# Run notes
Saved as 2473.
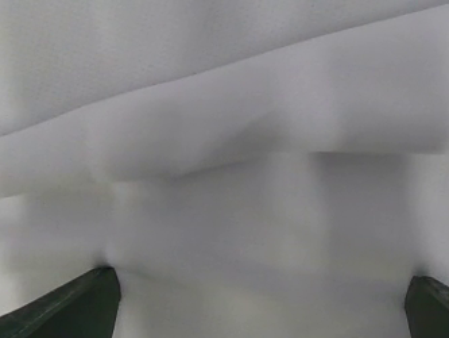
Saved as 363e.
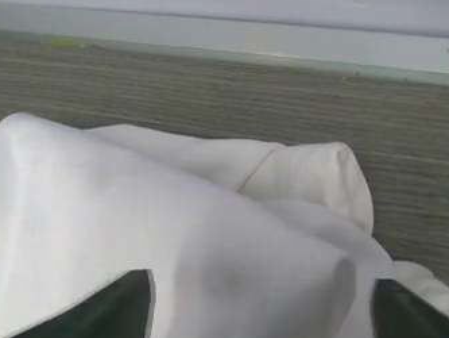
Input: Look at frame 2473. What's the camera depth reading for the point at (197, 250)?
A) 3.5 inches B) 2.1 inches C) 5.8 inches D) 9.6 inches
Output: C
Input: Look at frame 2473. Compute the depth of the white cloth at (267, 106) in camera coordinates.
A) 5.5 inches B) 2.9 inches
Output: A
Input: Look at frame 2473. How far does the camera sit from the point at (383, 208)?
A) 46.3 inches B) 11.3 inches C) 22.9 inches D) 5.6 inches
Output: D
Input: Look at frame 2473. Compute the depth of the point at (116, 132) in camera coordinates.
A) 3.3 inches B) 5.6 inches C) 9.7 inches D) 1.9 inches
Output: B
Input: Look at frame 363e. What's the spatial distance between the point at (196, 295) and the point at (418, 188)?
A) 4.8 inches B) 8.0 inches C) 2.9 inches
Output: A
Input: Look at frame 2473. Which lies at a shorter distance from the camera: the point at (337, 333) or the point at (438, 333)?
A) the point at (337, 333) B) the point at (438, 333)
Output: B
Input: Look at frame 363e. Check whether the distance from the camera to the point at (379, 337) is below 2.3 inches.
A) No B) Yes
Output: A
